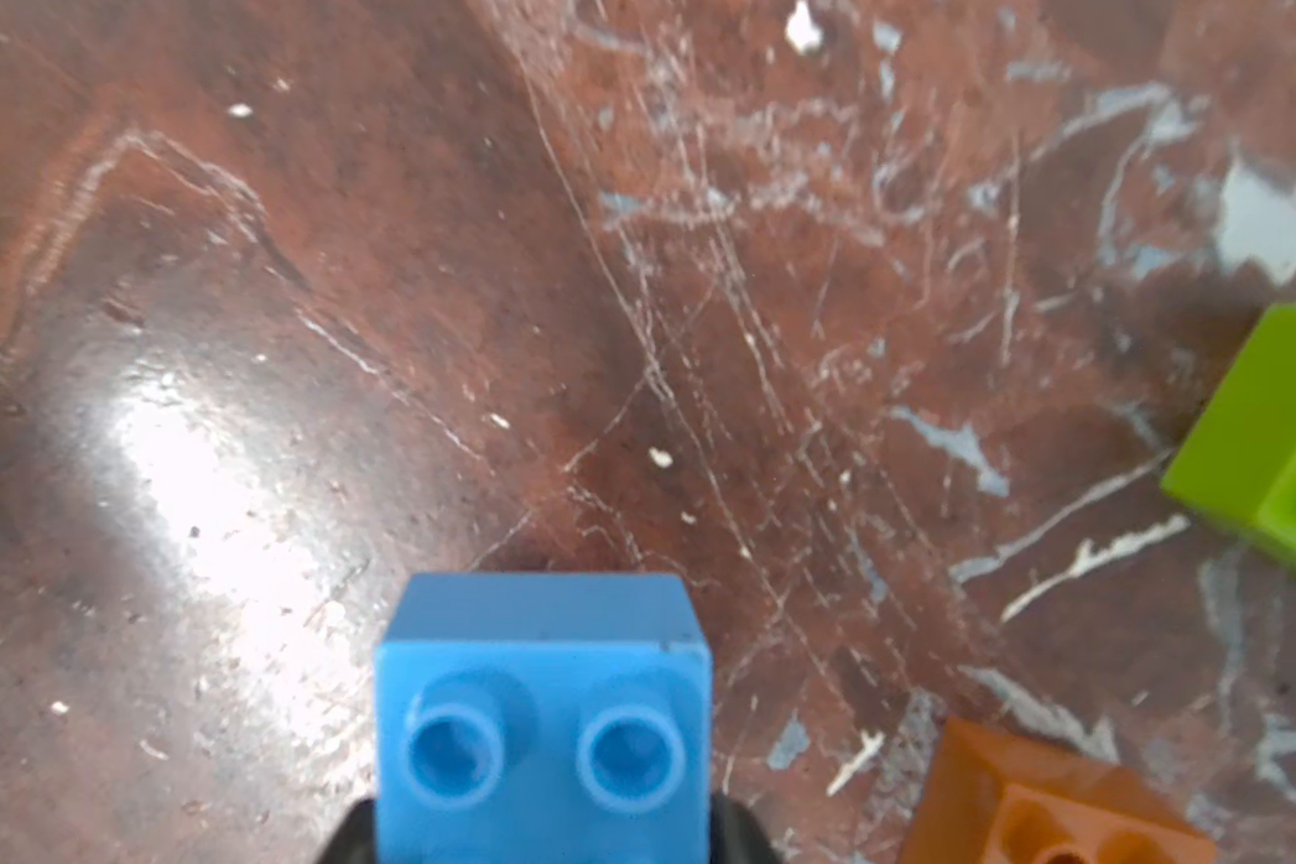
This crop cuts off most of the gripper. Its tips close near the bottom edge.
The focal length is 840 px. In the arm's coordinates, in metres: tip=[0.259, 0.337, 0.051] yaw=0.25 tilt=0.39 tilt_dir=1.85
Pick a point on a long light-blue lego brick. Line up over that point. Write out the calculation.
Long light-blue lego brick: at (540, 676)
Going straight down, the gripper lands at: (549, 836)
Error right in the picture ≈ -0.001 m
Error up in the picture ≈ 0.022 m
Picture right, in the arm's axes = (cos(yaw), sin(yaw)) = (cos(0.25), sin(0.25)) = (0.969, 0.247)
Picture up, in the arm's axes = (-sin(yaw), cos(yaw)) = (-0.247, 0.969)
Move = error right × picture right + error up × picture up = -0.001 × (0.969, 0.247) + 0.022 × (-0.247, 0.969) = (-0.006, 0.021) m
Target = tip + move = (0.259, 0.337) + (-0.006, 0.021) = (0.253, 0.358) m
Length of the move = √((-0.006)² + 0.021²) = 0.022 m
Lined up before the move (within 0.02 m)? 0.022 ≥ 0.02, so no
